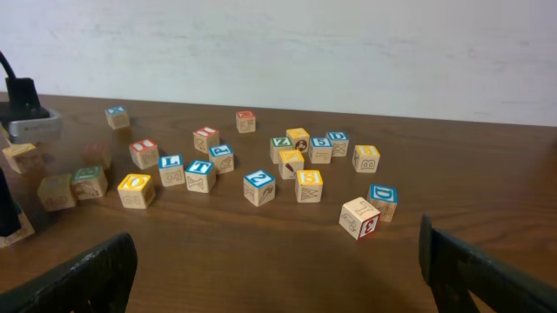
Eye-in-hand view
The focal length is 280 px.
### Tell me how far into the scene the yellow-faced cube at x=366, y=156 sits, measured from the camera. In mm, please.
405 millimeters

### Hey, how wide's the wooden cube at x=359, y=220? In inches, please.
1.8 inches

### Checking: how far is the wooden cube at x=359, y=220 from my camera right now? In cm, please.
30.0 centimeters

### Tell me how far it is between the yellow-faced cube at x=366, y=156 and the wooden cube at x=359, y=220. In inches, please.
5.2 inches

